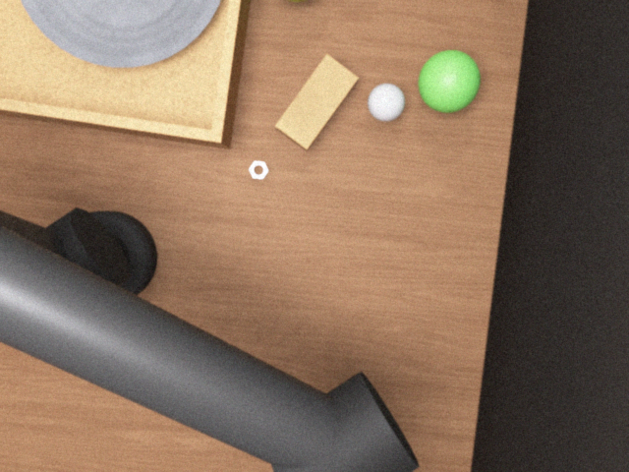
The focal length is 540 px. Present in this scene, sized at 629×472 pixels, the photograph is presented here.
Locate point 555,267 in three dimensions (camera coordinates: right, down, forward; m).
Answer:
(0.317, 0.042, 0.704)

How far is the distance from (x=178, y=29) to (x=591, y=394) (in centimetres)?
61.9

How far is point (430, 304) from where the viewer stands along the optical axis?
2.158 feet

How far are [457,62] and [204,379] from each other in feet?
1.381

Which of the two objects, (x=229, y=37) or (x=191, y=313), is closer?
(x=229, y=37)

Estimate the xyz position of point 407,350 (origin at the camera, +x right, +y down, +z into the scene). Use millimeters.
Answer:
(114, 141, 661)

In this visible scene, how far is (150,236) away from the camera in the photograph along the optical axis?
635 millimetres

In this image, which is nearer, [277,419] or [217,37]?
[277,419]

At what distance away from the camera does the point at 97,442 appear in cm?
65.8

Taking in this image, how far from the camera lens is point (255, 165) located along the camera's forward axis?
24.89 inches

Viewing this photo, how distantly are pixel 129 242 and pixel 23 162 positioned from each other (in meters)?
0.166

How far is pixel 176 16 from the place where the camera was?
618 millimetres

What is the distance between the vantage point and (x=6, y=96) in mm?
628

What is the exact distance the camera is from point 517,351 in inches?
31.34

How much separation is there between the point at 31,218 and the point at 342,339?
40.0 centimetres

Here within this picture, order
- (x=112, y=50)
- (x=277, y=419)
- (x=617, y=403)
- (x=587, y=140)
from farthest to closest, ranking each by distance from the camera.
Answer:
(x=587, y=140) → (x=112, y=50) → (x=617, y=403) → (x=277, y=419)

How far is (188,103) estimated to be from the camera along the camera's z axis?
0.633 metres
